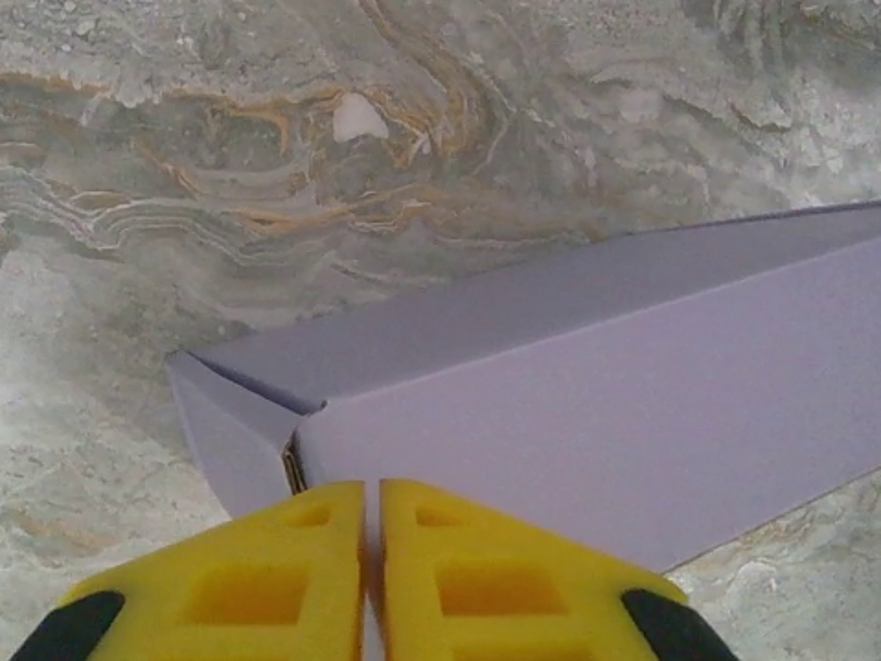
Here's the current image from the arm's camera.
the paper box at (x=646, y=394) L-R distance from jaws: 2.0 in right.
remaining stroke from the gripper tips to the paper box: 1.6 in.
